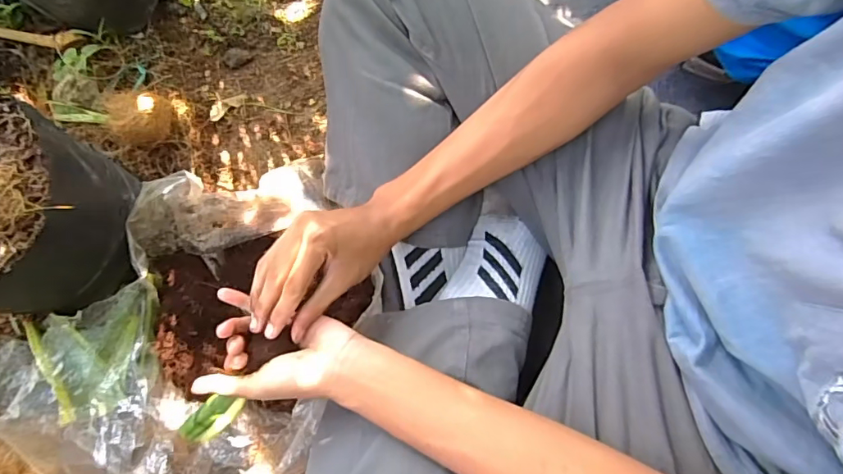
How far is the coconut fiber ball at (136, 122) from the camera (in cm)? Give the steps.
Edges: (105, 122), (178, 121)
Physical size: about 9.3 cm
Size in pixels = sqrt((178 - 105)^2 + (122 - 121)^2) = 73 px
Focal length: about 490 px
Distance from the camera = focal length * physical size / size in pixels = 490 * 9.3 / 73 = 62.4 cm
